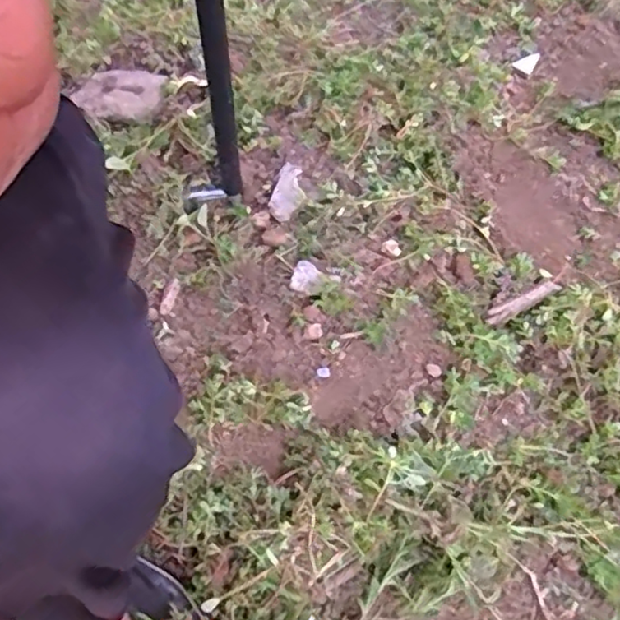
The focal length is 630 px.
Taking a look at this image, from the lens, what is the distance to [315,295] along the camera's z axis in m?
0.728

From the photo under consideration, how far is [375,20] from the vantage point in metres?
0.981

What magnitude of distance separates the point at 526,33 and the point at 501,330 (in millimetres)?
541

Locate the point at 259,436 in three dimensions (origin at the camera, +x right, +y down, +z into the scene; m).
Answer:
(-0.054, 0.135, 0.678)

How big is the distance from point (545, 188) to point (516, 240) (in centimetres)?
9.0

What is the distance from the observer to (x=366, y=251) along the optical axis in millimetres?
754

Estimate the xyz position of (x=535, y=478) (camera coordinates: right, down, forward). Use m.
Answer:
(0.230, 0.172, 0.645)

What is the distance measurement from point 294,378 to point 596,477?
1.087 feet

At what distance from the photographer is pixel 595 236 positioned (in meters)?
0.808

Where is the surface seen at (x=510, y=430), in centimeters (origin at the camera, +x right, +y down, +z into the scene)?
(21.4, 12.9, 67.7)

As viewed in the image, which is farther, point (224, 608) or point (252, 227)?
point (252, 227)

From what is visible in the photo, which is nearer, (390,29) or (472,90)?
(472,90)

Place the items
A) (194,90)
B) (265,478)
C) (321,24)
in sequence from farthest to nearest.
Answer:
(321,24) > (194,90) > (265,478)

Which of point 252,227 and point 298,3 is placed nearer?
point 252,227

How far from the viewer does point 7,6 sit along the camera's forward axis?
22.5 centimetres

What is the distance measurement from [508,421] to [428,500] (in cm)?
13.3

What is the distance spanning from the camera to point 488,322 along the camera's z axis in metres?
0.739

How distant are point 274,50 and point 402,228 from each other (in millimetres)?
356

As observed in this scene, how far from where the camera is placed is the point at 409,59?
929mm

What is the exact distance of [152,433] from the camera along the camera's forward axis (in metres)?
0.235

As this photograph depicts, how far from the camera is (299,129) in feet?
2.792

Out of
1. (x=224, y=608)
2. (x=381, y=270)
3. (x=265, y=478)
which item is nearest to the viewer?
(x=224, y=608)

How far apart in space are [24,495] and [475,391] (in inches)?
22.43
